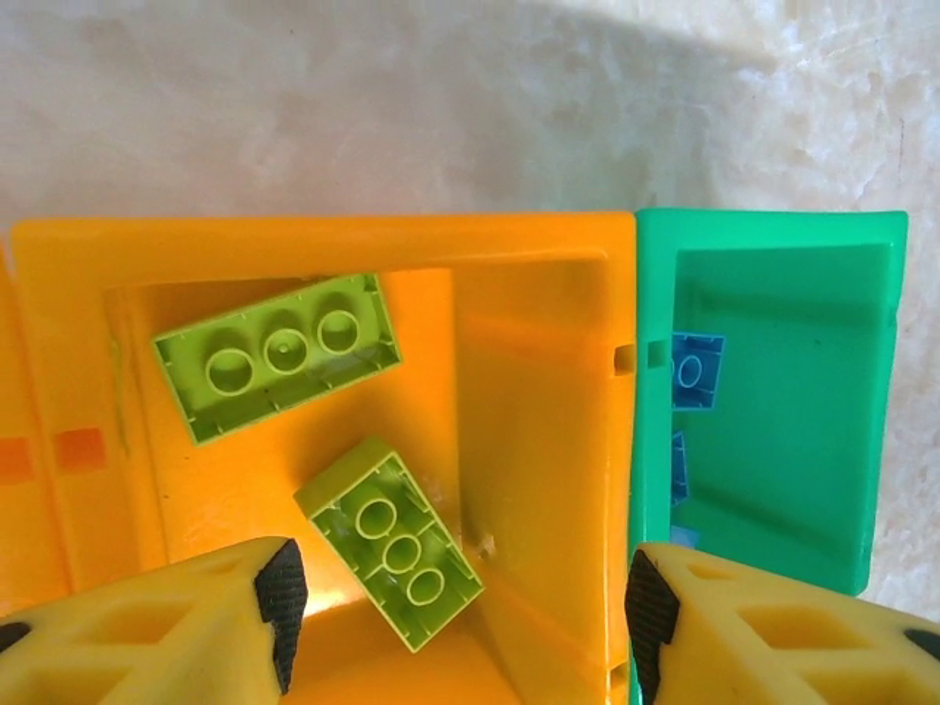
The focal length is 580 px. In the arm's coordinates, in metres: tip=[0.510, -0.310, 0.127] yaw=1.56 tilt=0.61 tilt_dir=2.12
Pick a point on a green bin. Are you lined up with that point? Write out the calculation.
Green bin: pixel (868, 441)
Spot straight below the gripper: (298, 425)
Gap right in the image: about 0.178 m
Gap up in the image: about -0.010 m
Image right, in the arm's axes = (cos(yaw), sin(yaw)) = (cos(1.56), sin(1.56)) = (0.011, 1.000)
Image up, in the arm's axes = (-sin(yaw), cos(yaw)) = (-1.000, 0.011)
Move = gap right * image right + gap up * image up = 0.178 * (0.011, 1.000) + (-0.010) * (-1.000, 0.011) = (0.012, 0.178) m
Target = tip + move = (0.510, -0.310) + (0.012, 0.178) = (0.522, -0.132) m
Length of the move = sqrt(0.012^2 + 0.178^2) = 0.178 m
Lined up (within 0.02 m)? 0.178 >= 0.02, so no
